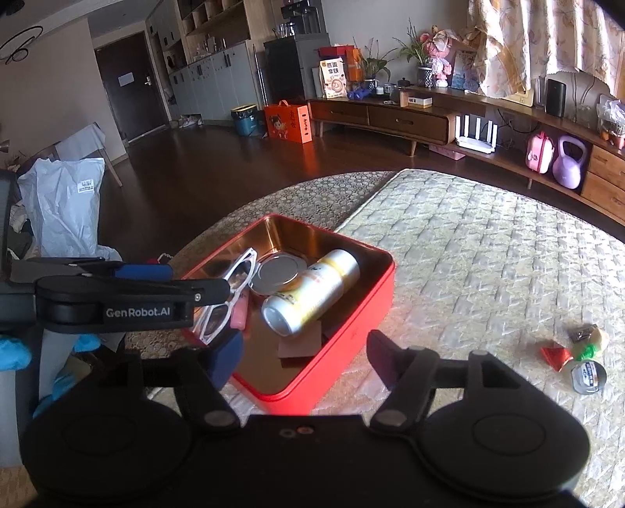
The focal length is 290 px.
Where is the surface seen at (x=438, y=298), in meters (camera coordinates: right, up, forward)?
(0.150, -0.036, 0.308)

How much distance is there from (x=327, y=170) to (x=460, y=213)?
4.763 feet

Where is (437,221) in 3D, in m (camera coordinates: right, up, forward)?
(0.201, 0.070, 0.412)

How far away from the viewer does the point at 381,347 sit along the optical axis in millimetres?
102

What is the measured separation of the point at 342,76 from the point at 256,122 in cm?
103.5

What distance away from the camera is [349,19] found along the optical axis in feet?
5.367

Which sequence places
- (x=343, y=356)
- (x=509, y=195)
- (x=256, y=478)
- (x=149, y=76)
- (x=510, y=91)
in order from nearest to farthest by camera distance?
(x=256, y=478)
(x=343, y=356)
(x=509, y=195)
(x=510, y=91)
(x=149, y=76)

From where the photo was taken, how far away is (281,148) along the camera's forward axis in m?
2.208

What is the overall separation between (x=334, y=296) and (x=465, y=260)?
19.7cm

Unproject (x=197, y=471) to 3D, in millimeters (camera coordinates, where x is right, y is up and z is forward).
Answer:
(-20, -37, 41)

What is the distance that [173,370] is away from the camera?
7.9cm

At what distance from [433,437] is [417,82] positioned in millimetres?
2039

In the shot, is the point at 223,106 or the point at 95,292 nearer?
the point at 95,292

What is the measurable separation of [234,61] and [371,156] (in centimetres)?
190.3

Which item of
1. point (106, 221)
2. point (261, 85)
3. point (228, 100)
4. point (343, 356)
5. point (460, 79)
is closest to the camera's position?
point (343, 356)

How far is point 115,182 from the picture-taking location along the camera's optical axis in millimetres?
2579

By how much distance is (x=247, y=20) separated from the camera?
1963 mm

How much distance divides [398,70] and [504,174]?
1040 mm

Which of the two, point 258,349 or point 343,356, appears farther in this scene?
point 258,349

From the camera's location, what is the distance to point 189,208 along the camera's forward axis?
5.652 ft

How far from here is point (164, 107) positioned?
4132mm

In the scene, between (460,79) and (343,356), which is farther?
(460,79)

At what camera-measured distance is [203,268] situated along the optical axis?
1.068 ft
